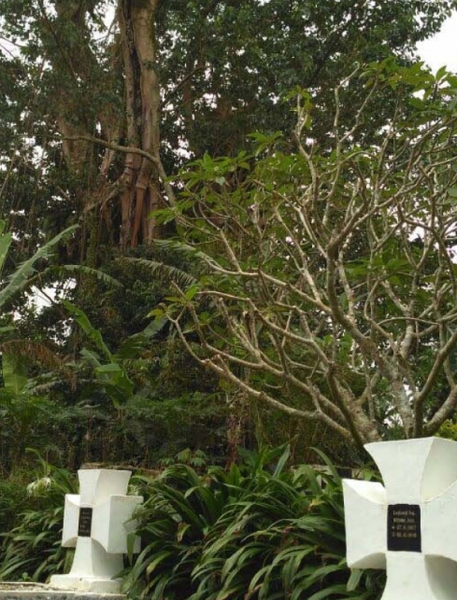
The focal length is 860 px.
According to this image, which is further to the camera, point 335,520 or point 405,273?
point 405,273

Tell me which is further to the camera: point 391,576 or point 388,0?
point 388,0

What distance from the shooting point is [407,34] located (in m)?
11.6

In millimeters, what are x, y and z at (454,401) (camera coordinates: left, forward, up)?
(-1186, 4634, -533)

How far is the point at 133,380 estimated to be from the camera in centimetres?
1044

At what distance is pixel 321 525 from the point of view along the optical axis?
187 inches

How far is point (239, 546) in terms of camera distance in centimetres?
516

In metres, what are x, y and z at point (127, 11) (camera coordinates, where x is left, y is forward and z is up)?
(1.52, 12.75, 4.35)

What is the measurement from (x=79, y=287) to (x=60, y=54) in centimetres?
342

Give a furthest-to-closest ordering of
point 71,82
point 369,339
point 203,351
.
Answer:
point 71,82, point 203,351, point 369,339

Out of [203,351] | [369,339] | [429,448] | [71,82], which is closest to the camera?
[429,448]

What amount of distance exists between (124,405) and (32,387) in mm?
1561

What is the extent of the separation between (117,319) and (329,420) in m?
6.70

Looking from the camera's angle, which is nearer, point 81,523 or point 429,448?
point 429,448

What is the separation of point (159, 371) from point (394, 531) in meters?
6.80

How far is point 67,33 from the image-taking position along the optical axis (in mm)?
11953

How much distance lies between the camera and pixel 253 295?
650 centimetres

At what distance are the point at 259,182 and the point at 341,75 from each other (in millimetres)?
6143

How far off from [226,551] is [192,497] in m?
0.73

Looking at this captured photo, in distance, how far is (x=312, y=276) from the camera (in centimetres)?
606

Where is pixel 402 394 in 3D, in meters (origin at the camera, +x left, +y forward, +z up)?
(-0.99, 5.00, -0.53)

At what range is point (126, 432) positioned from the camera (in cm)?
998

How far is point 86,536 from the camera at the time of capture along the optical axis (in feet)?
20.3
